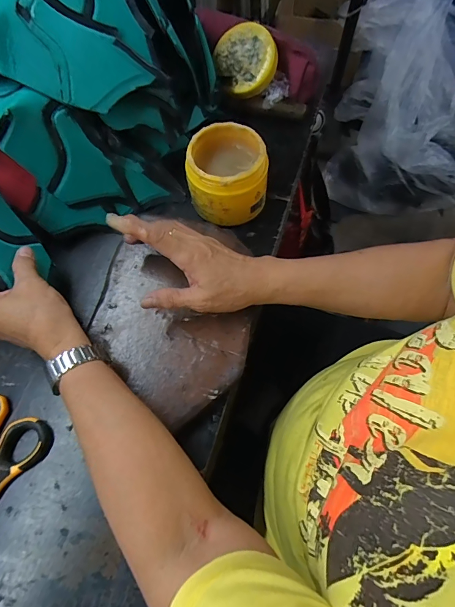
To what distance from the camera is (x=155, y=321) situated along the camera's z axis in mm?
396

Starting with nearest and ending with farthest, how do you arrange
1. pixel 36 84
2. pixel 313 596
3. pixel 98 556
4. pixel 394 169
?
1. pixel 313 596
2. pixel 98 556
3. pixel 36 84
4. pixel 394 169

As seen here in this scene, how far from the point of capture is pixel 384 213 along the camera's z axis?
1.317 m

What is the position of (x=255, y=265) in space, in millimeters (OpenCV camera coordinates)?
(28, -38, 364)

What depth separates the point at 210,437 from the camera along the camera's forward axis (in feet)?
1.200

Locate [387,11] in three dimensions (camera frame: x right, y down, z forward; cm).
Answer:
(51.3, -93.5, 115.0)

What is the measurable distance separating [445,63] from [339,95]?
1.392 feet

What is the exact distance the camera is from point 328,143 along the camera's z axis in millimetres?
1454

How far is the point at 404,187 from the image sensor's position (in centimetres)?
122.8

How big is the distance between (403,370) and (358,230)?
3.754 ft

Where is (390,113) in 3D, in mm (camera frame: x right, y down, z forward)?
(539, -630, 1189)

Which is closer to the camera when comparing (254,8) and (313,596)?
(313,596)

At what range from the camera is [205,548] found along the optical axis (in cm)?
25.3

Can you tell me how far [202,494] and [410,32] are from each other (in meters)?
1.456

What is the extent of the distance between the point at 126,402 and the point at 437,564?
236 millimetres

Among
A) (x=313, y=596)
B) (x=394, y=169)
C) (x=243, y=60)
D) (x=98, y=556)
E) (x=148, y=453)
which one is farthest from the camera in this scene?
(x=394, y=169)

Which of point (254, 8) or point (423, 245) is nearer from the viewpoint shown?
point (423, 245)

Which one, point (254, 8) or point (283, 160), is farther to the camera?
point (254, 8)

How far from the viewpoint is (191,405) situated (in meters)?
0.360

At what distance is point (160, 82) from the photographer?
39.8 cm

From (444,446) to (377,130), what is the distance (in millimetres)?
1295

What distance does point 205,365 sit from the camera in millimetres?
373

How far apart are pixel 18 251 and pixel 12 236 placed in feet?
0.065
